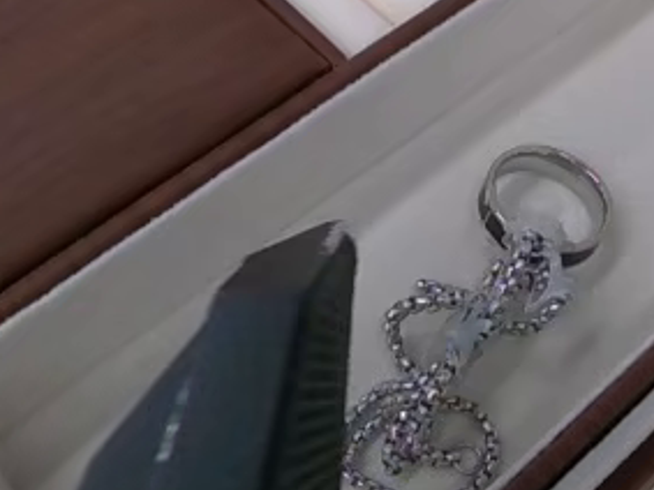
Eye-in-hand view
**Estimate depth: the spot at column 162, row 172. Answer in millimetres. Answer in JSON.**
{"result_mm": 134}

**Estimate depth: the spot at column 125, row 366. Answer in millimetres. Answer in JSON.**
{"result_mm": 143}

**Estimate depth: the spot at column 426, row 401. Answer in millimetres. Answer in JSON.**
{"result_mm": 140}

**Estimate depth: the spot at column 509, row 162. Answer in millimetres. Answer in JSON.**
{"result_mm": 157}

